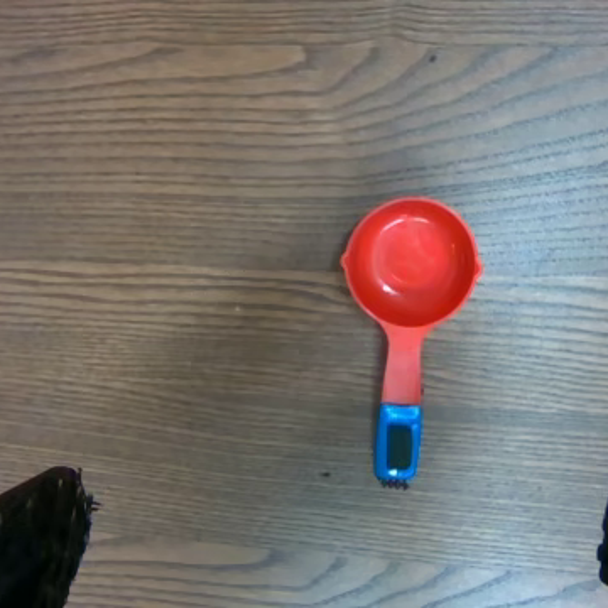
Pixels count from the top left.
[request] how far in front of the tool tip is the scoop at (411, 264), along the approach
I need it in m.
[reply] Roughly 0.201 m.
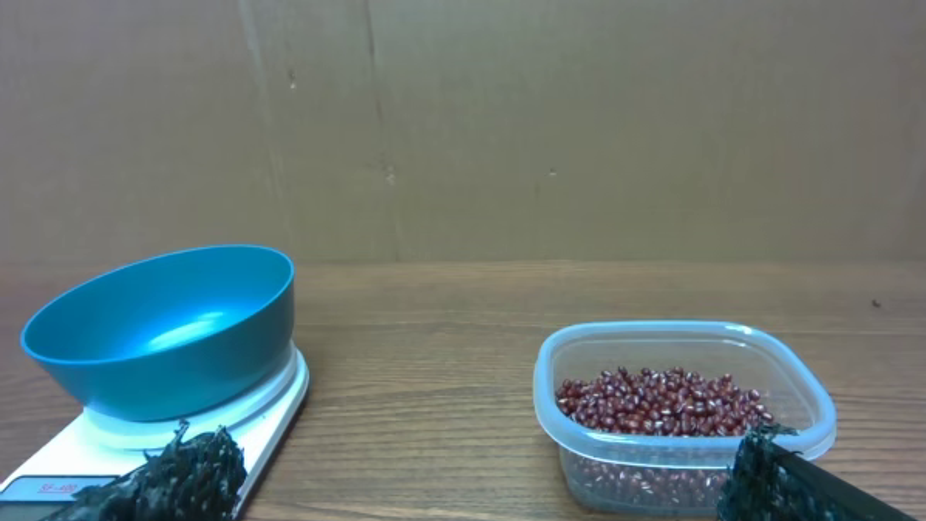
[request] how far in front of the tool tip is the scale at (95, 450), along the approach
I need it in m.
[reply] Roughly 0.176 m.
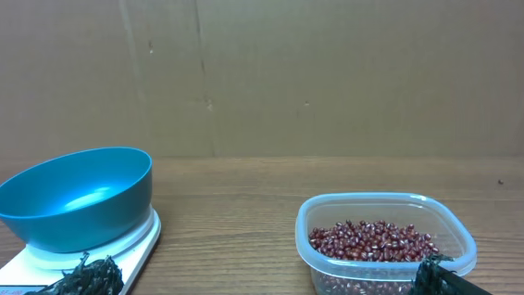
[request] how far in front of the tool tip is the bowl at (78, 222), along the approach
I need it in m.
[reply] Roughly 0.173 m.
